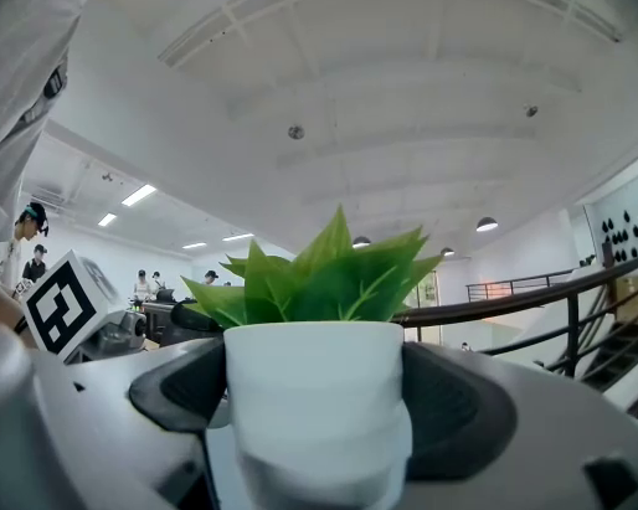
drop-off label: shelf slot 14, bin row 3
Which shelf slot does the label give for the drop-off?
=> The label gives shelf slot 14.
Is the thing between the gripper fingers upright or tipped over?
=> It's upright.
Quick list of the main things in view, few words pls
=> potted plant, gripper fingers, marker cube, people, railing, ceiling lights
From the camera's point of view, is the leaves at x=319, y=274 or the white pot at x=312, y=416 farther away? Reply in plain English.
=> Comparing the white pot at x=312, y=416 with the leaves at x=319, y=274, the object at greater depth is the leaves.
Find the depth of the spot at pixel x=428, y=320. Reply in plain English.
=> The camera is separated from the spot at pixel x=428, y=320 by 0.70 m.
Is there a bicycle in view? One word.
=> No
